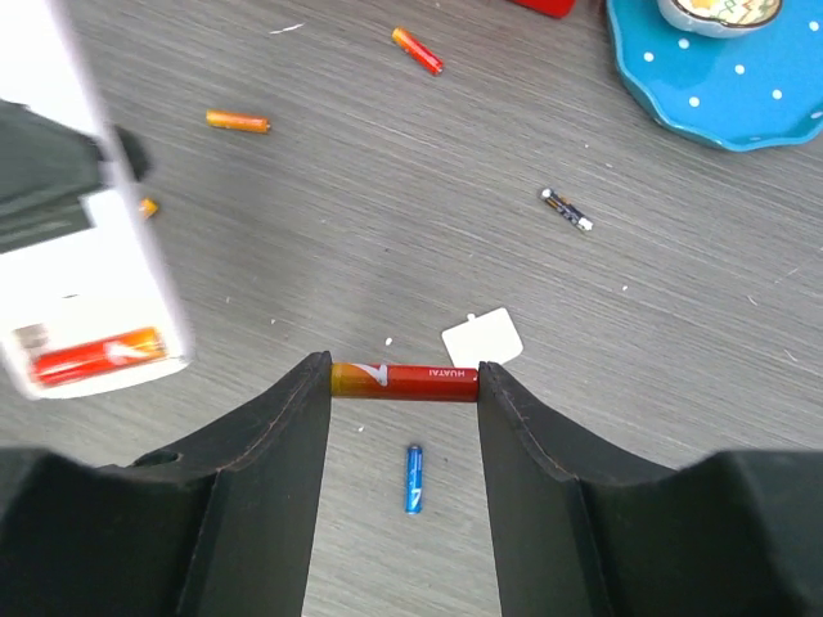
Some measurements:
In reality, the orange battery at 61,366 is 1.0 centimetres wide.
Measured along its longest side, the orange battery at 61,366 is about 4.2 centimetres.
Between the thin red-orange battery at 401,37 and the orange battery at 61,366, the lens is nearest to the orange battery.
